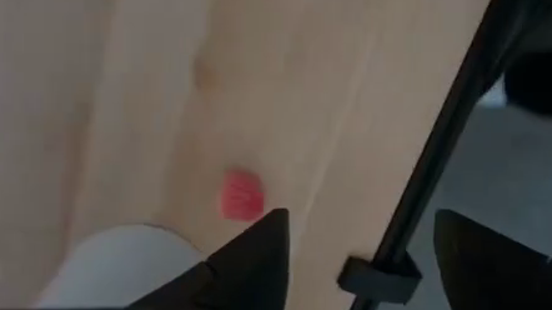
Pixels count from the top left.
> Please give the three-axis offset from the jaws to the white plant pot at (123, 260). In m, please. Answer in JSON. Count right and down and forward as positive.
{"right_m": -0.121, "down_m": 0.070, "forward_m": 0.090}
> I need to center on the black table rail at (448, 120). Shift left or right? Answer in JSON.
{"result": "right"}
